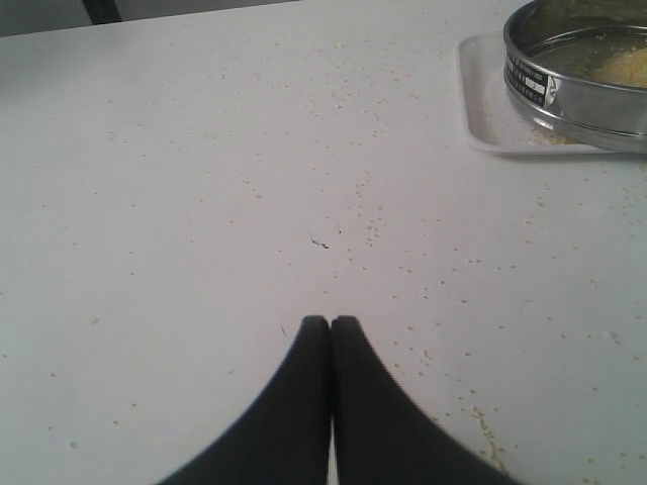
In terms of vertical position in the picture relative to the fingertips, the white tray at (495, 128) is further up.
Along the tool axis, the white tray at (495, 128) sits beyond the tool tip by 30.2 cm.
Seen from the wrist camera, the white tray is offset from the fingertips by 13.8 cm to the right.
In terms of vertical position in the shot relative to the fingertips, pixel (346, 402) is further down.
